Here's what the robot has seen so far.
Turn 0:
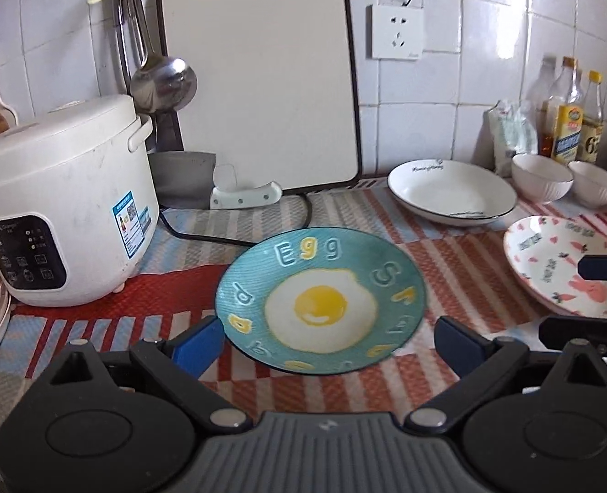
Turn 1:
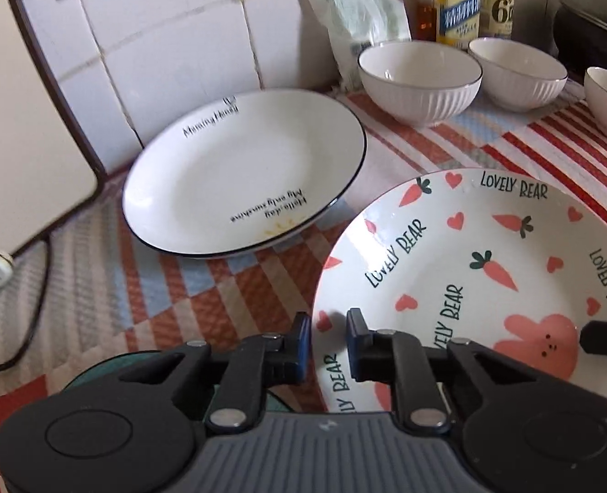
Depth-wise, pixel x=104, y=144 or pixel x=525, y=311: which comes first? pixel x=525, y=311
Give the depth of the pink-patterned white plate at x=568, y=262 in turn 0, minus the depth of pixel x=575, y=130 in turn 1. 6 centimetres
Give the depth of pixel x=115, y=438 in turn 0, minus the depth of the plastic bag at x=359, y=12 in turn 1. -25 centimetres
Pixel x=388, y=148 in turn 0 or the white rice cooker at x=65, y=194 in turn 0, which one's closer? the white rice cooker at x=65, y=194 in turn 0
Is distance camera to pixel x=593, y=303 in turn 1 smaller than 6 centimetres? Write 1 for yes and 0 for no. 0
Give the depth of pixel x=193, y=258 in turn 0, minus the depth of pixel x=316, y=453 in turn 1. 36 centimetres
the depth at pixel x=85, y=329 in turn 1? approximately 22 centimetres
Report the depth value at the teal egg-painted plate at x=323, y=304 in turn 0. approximately 33 centimetres
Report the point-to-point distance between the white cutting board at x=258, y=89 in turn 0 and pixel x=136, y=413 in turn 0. approximately 46 centimetres
